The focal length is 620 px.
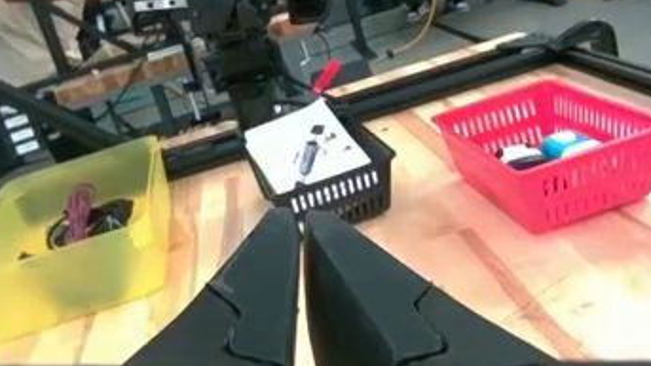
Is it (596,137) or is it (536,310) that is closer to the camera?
(536,310)

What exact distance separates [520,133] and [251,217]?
0.255m

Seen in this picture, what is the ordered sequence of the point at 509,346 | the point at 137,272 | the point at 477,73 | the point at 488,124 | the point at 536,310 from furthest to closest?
the point at 477,73, the point at 488,124, the point at 137,272, the point at 536,310, the point at 509,346

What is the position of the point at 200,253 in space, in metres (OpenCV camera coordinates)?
(-0.113, 0.062, 0.551)

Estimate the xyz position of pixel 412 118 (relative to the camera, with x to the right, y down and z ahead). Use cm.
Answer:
(9.8, -7.6, 72.9)

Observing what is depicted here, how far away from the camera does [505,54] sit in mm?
806

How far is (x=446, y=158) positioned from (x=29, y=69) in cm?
151.1

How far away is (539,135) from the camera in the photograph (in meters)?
0.565

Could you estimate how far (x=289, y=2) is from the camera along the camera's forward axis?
572 millimetres

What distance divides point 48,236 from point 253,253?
0.640 metres

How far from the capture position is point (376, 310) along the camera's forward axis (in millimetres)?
71

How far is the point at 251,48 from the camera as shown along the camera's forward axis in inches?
27.32

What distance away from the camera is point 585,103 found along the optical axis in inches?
20.28

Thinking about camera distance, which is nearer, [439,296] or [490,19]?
[439,296]

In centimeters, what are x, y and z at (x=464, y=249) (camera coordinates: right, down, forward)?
(9.6, 4.6, 45.8)

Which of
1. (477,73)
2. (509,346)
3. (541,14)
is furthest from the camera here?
(541,14)

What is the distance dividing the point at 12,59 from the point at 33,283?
1.465 m

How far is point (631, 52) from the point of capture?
3171mm

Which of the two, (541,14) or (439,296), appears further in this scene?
(541,14)

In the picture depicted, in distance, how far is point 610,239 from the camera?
0.428 meters

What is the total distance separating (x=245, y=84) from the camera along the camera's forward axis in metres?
0.716

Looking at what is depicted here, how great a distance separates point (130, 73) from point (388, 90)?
3.512ft

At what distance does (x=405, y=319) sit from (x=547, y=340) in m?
0.318
